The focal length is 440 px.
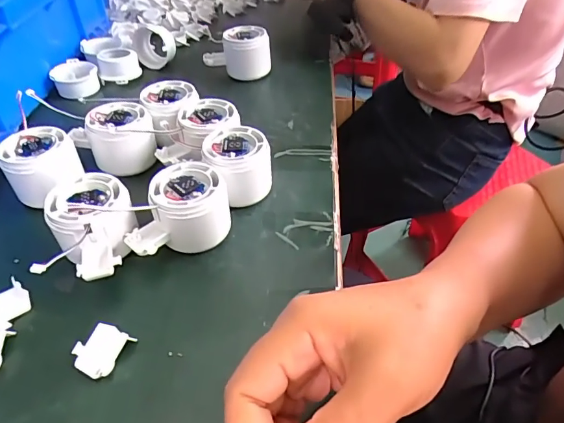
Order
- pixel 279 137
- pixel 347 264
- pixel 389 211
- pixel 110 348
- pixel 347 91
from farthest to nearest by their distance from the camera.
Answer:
pixel 347 91, pixel 347 264, pixel 389 211, pixel 279 137, pixel 110 348

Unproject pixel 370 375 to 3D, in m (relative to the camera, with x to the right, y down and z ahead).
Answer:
(0.035, 0.065, 0.172)

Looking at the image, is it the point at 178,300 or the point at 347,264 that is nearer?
the point at 178,300

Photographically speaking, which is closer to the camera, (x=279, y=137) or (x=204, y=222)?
(x=204, y=222)

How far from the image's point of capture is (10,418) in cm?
26.1

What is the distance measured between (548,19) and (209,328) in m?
0.63

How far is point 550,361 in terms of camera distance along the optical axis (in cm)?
41.4

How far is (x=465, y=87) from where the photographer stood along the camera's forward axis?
0.66 m

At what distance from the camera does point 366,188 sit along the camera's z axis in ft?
2.62

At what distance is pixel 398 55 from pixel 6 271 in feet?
1.65

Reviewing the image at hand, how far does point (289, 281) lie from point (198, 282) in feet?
0.22

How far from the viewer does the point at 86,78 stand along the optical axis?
52.0cm

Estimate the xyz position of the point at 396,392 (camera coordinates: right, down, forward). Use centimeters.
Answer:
(4.6, 7.2, 17.2)

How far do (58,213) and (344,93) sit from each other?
2.08 meters

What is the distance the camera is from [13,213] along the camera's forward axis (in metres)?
0.38

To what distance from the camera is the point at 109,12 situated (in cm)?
70.1

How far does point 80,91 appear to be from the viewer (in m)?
0.55

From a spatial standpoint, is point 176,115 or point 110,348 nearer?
point 110,348

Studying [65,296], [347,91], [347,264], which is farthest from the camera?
[347,91]

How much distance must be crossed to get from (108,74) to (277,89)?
211 millimetres

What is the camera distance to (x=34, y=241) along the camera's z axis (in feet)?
1.18

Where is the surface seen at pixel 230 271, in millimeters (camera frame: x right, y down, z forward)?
(-40, 47, 340)

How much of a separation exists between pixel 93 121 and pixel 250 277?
7.98 inches
